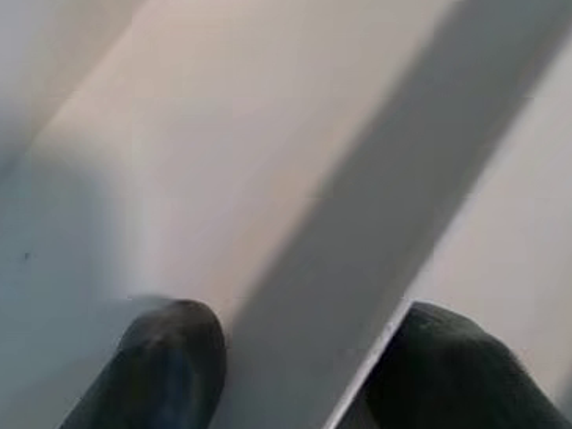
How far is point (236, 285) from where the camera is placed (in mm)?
113

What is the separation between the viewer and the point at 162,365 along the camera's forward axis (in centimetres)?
7.5

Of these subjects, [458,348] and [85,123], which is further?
[85,123]

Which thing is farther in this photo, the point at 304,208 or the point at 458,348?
the point at 304,208

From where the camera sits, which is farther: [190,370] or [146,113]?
[146,113]

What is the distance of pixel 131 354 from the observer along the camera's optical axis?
0.078 meters

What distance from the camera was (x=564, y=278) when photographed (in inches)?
4.22

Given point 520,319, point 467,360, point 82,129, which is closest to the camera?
point 467,360

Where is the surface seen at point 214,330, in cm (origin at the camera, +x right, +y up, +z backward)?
(-1.0, -1.7, -9.0)

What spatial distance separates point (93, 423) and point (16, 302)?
0.209 ft

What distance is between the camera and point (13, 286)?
0.122m

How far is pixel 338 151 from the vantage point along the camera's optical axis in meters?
0.125

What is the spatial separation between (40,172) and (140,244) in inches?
1.22

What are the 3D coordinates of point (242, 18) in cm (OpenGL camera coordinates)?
(-1.0, 4.4, -14.8)

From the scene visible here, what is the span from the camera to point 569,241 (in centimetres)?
11.0

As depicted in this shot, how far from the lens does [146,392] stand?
2.76 inches

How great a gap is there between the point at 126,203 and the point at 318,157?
39 millimetres

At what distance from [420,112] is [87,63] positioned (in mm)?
74

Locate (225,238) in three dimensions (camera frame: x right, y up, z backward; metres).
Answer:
(-0.011, -0.005, -0.120)

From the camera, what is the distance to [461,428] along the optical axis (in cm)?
7.0

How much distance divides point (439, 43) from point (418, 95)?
0.013 metres

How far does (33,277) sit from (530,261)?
91 mm

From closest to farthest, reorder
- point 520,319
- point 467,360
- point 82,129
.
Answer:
point 467,360 → point 520,319 → point 82,129
